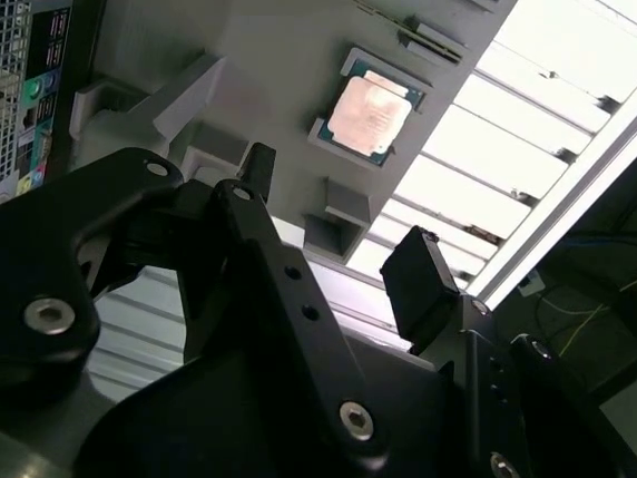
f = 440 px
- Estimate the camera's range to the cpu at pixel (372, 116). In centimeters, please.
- 27.4 cm.
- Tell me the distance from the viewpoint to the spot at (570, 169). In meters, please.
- 0.312 m.
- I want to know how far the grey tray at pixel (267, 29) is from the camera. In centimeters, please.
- 26.1 cm.
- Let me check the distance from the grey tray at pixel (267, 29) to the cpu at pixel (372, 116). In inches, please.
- 3.2 in.
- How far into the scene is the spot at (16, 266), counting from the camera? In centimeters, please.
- 6.3 cm.
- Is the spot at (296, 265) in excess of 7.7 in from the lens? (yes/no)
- No.
